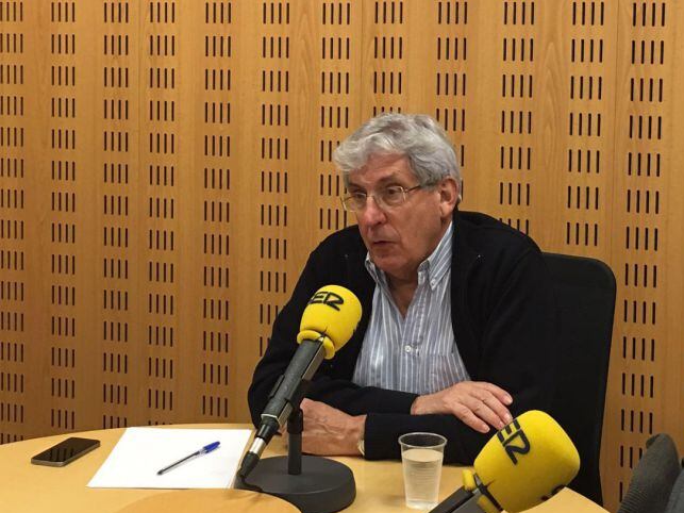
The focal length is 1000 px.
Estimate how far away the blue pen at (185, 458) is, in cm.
209.2
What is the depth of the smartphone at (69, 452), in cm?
212.5
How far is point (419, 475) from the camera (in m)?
1.857
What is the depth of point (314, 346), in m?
1.780
